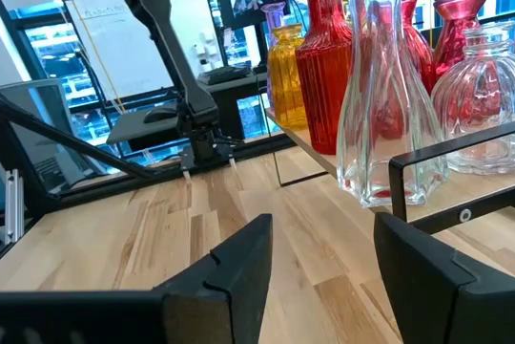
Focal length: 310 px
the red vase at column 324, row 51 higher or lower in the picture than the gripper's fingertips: Higher.
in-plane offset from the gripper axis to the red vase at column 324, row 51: 1.1 centimetres right / 6.0 centimetres up.
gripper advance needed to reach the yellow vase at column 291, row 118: 27.0 centimetres.
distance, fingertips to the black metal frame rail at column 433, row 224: 7.8 centimetres.
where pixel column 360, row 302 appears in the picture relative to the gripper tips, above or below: Below.
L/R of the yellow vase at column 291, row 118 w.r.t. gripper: Left.
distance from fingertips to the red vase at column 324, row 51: 16.7 centimetres.
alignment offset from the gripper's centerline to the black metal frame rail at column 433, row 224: 6.0 centimetres right / 2.4 centimetres down.
